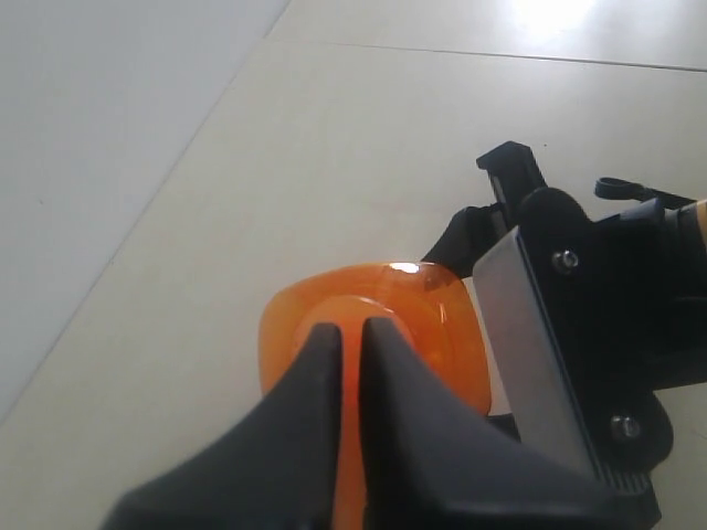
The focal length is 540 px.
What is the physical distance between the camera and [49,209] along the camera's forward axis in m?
0.419

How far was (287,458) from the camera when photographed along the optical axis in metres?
0.064

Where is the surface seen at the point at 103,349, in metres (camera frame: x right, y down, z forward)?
(-0.187, 0.082, 0.415)

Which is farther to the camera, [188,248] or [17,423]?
[188,248]

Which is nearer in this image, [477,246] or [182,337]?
[477,246]

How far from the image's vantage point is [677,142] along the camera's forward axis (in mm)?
478

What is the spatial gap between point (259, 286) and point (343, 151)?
160 mm

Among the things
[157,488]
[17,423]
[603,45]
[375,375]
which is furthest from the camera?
[603,45]

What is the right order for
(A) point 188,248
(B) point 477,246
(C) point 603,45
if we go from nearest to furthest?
(B) point 477,246 < (A) point 188,248 < (C) point 603,45

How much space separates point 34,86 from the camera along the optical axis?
38.7 cm

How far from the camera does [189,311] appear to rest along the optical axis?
0.425 meters

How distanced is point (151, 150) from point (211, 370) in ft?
0.765

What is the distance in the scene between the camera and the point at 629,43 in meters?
0.561

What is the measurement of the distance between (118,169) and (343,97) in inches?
8.94

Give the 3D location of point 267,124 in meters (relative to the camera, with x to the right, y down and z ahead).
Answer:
(-0.083, -0.117, 0.546)

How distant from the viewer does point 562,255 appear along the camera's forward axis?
0.168 metres

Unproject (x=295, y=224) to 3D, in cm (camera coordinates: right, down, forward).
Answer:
(-4.8, -1.4, 47.0)

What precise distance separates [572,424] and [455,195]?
328 mm

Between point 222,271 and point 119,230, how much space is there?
0.112 meters

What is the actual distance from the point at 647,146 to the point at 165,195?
43.2 centimetres

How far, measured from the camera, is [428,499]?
53 millimetres

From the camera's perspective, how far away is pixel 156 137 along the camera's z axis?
1.701 ft

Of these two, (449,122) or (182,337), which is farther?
(449,122)
